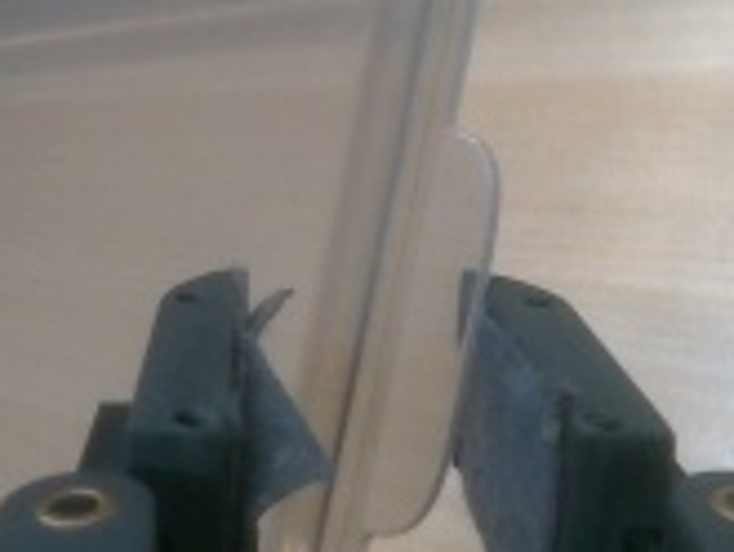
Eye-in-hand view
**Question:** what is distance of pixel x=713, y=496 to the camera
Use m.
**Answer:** 0.070

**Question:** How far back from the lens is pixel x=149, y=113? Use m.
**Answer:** 0.221

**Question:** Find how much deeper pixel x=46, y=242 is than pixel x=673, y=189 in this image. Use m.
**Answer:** 0.063

